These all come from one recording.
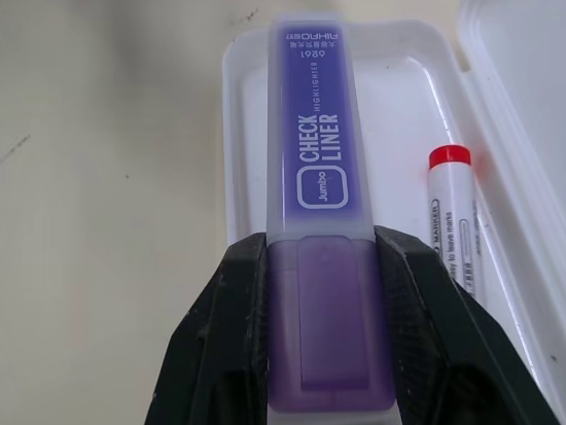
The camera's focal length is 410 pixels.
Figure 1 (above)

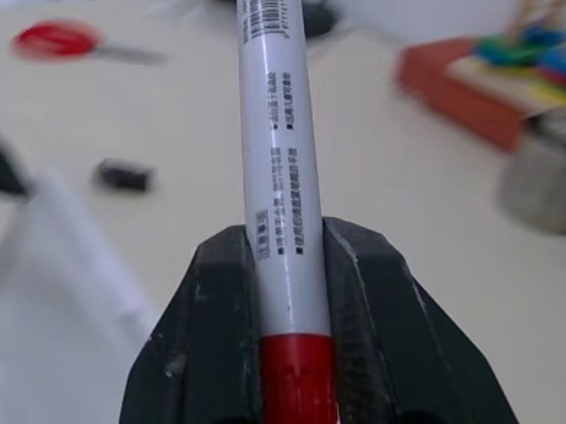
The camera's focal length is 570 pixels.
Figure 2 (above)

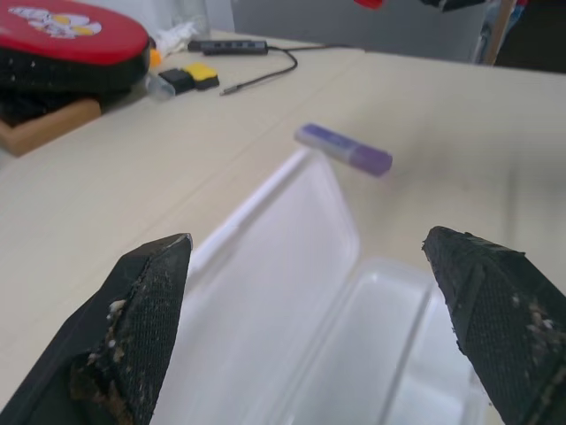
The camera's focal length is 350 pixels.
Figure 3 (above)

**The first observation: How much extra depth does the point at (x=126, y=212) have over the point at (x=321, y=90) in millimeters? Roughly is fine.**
around 23 millimetres

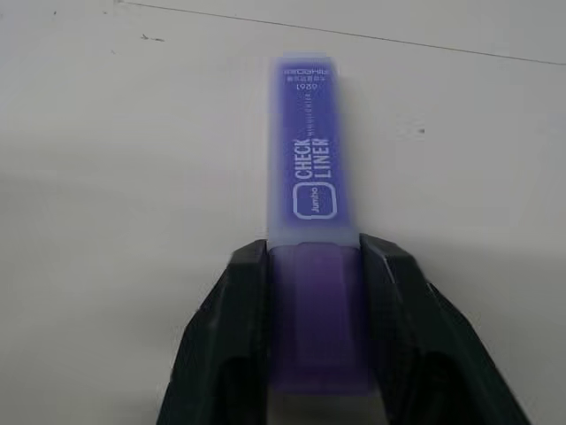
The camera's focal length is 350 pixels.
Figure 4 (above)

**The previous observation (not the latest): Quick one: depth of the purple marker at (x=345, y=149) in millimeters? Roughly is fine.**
around 361 millimetres

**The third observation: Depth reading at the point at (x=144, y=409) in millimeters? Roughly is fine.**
around 67 millimetres

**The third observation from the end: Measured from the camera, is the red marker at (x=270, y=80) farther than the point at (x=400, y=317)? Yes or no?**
yes

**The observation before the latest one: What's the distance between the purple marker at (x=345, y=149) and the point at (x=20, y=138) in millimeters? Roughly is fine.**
around 393 millimetres

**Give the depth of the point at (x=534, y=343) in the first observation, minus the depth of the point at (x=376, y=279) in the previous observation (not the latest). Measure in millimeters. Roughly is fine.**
-126 millimetres

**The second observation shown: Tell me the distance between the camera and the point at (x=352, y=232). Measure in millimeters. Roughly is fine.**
around 91 millimetres

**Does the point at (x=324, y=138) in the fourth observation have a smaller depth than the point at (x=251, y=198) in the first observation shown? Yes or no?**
yes

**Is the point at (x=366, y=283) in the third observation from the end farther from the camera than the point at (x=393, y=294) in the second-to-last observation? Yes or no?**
no

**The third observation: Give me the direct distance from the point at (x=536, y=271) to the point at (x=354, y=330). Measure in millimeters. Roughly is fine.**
around 161 millimetres

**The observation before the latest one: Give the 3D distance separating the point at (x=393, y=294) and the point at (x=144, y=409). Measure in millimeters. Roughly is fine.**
around 196 millimetres

